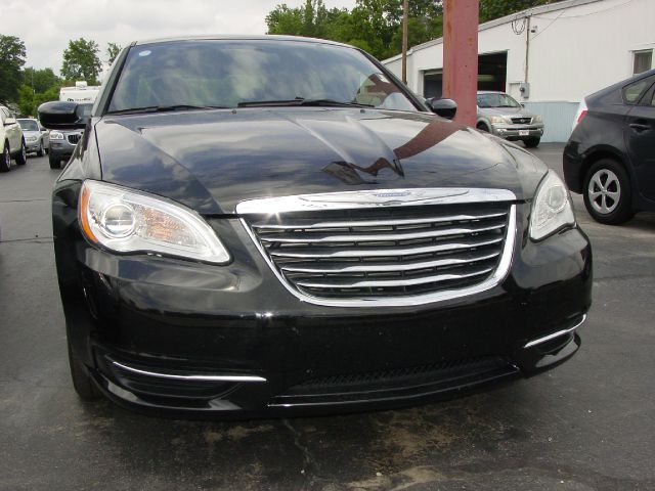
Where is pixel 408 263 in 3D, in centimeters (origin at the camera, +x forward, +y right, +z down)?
(223, 26, 6)

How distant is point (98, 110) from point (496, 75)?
1430 inches

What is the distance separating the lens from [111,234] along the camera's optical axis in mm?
2258

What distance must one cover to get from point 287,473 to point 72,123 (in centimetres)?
269

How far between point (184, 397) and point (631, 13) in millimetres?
22268

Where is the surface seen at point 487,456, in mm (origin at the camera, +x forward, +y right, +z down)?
(2525, 569, 751)

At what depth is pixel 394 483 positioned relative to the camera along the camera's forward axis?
2.35 metres

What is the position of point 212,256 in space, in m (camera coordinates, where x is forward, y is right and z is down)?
(2.17, -0.35, 0.03)

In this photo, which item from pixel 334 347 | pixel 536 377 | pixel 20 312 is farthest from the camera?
pixel 20 312

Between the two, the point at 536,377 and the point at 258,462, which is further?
the point at 536,377

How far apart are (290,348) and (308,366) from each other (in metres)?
0.08

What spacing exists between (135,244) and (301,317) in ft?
1.89

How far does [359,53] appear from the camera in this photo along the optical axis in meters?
4.36

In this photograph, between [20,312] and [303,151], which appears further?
[20,312]

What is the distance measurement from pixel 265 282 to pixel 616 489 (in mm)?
1319

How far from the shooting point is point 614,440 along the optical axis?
263 cm

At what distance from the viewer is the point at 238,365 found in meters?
2.12

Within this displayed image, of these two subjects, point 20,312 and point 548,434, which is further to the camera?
point 20,312

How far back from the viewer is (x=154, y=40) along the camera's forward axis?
401cm

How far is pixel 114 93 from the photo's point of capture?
349 centimetres

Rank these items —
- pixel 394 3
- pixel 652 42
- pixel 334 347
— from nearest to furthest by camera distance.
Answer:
pixel 334 347 → pixel 652 42 → pixel 394 3

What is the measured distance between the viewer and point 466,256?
2.32 meters

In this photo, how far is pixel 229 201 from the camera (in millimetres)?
2232
